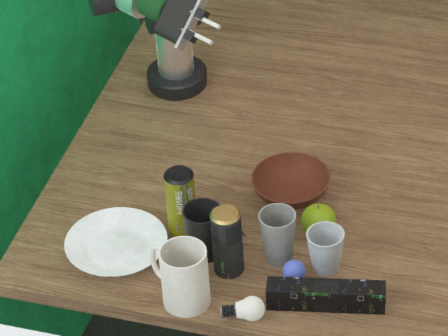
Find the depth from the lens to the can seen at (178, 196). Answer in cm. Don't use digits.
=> three hundred seven centimetres
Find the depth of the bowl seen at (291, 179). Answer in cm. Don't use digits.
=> three hundred twenty-four centimetres
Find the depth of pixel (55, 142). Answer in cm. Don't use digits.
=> three hundred sixty-one centimetres
